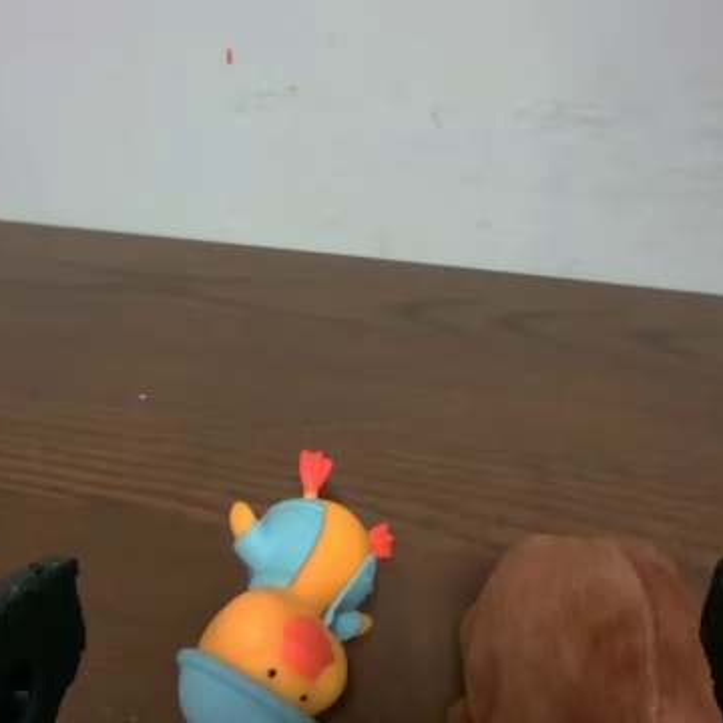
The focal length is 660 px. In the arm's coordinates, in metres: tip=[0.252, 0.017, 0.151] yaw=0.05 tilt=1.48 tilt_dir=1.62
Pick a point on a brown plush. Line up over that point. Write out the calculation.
Brown plush: at (583, 619)
Going straight down, the gripper lands: below the picture
Error right in the picture ≈ 0.065 m
Error up in the picture ≈ 0.061 m
Picture right, in the arm's axes = (cos(yaw), sin(yaw)) = (cos(0.05), sin(0.05)) = (0.999, 0.050)
Picture up, in the arm's axes = (-sin(yaw), cos(yaw)) = (-0.050, 0.999)
Move = error right × picture right + error up × picture up = 0.065 × (0.999, 0.050) + 0.061 × (-0.050, 0.999) = (0.062, 0.064) m
New position = tip + move = (0.252, 0.017) + (0.062, 0.064) = (0.314, 0.081) m
Length of the move = √(0.062² + 0.064²) = 0.089 m
Lined up before the move (within 0.02 m)? 0.089 ≥ 0.02, so no
